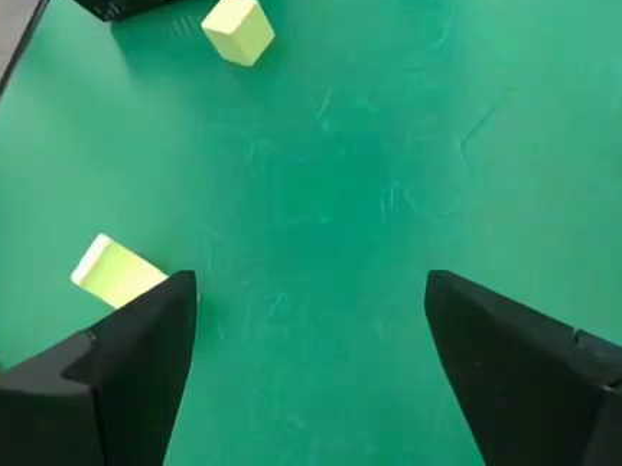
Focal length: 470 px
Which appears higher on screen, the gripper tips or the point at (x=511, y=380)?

The gripper tips.

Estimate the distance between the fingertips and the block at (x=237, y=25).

217 mm.

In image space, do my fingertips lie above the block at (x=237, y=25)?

No.

